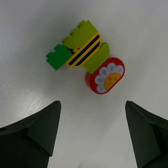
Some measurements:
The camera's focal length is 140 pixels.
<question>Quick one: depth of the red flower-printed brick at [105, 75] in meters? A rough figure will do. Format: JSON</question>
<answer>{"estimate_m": 0.21}</answer>
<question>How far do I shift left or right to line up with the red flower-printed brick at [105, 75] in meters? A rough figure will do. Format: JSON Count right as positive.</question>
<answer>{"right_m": 0.02}</answer>
